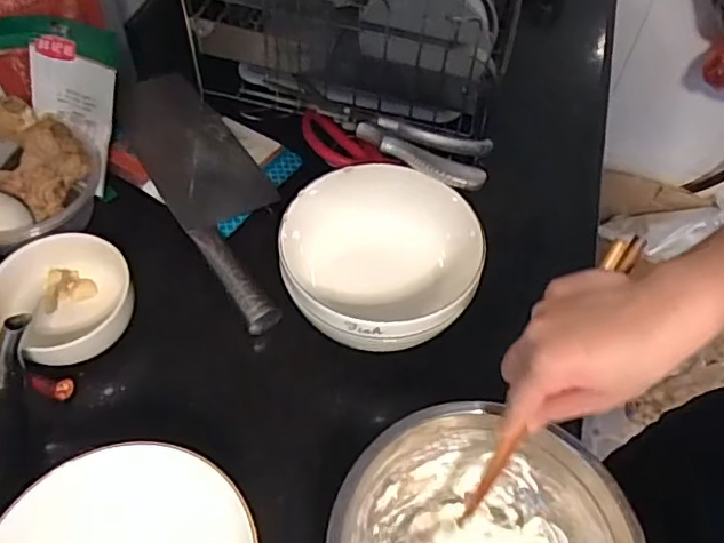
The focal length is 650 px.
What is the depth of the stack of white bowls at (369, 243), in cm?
53.3
